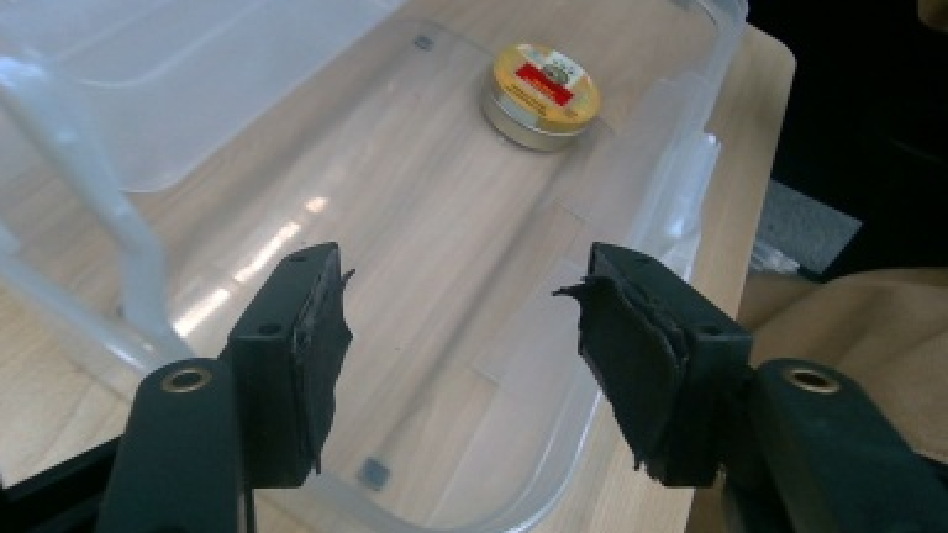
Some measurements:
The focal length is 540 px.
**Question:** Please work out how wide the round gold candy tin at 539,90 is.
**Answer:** ~6.2 cm

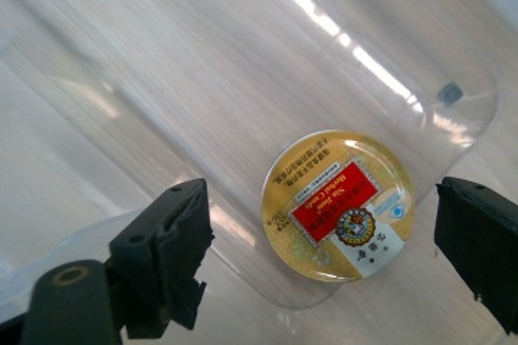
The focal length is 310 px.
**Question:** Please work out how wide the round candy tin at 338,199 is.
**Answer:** ~6.8 cm

